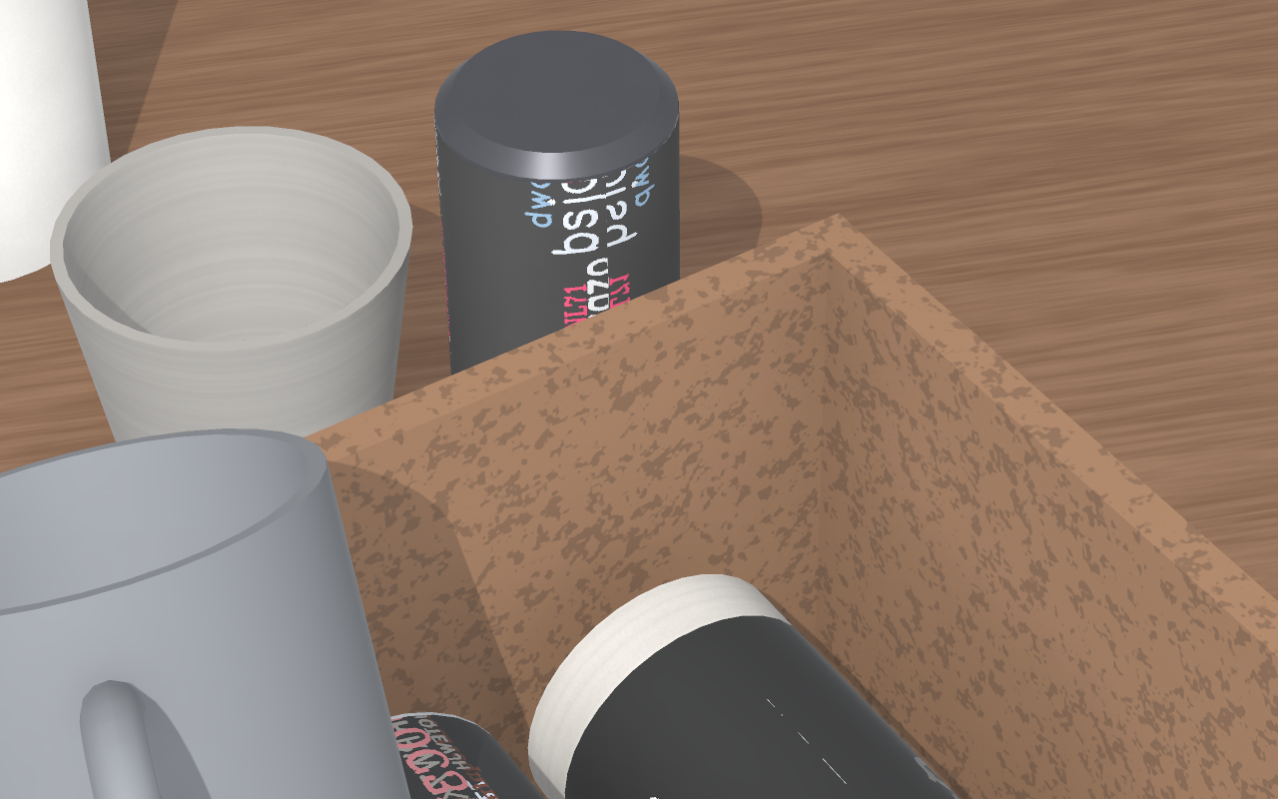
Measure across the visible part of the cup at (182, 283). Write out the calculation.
Real size ≈ 7.8 cm
Opposite edges: (58, 287), (406, 278)
Apparent size = √((406 − 58)² + (287 − 278)²) = 348 px
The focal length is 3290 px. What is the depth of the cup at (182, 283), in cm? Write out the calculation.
Distance from the camera = focal length × real size / apparent size = 3290 × 7.8 / 348 = 73.7 cm
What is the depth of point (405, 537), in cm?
66.6
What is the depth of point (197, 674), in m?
0.521
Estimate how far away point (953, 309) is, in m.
0.862
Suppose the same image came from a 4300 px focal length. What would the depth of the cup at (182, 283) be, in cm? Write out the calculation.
Distance from the camera = focal length × real size / apparent size = 4300 × 7.8 / 348 = 96.4 cm
